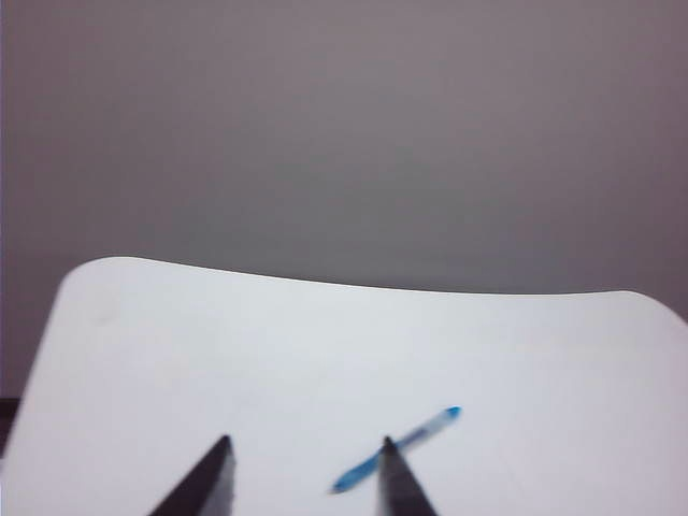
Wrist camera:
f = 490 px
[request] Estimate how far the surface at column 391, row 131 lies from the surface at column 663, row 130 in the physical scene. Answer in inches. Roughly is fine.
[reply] 20 inches
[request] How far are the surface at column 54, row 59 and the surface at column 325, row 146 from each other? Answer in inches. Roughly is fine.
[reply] 15 inches
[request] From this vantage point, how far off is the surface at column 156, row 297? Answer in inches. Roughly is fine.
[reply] 17 inches
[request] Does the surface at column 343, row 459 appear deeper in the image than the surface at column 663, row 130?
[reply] no
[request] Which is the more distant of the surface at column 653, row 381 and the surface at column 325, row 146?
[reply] the surface at column 325, row 146
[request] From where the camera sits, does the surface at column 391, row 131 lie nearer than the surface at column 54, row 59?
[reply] no
